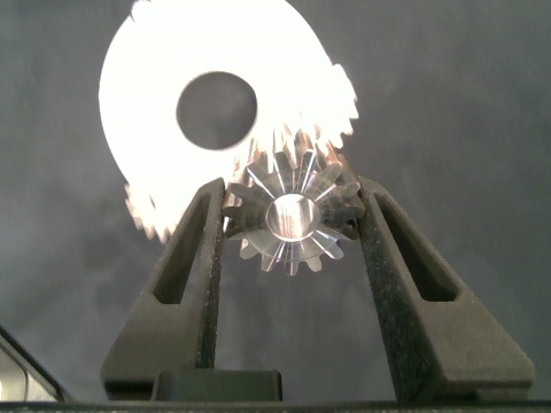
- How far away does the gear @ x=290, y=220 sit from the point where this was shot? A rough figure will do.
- 11 cm.
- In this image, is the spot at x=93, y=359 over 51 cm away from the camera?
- No.
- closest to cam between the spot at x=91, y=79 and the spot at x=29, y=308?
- The spot at x=91, y=79.
